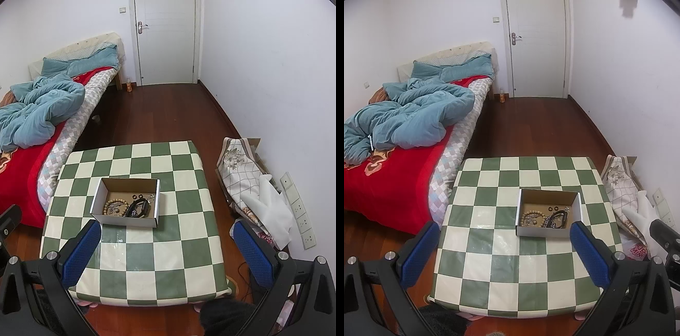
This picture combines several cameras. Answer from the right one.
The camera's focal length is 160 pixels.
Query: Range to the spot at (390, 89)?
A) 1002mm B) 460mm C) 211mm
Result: A) 1002mm
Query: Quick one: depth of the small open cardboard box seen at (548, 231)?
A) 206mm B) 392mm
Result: B) 392mm
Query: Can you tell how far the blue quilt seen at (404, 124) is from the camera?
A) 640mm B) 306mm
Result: A) 640mm
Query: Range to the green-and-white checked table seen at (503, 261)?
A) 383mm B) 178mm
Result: A) 383mm
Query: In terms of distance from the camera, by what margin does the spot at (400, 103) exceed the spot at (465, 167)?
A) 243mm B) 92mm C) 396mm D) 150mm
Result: C) 396mm
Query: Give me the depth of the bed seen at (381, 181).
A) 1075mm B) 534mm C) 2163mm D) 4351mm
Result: B) 534mm
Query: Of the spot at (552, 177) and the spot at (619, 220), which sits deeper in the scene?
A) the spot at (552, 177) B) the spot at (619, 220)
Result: B) the spot at (619, 220)
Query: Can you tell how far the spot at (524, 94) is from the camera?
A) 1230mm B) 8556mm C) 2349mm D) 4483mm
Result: C) 2349mm
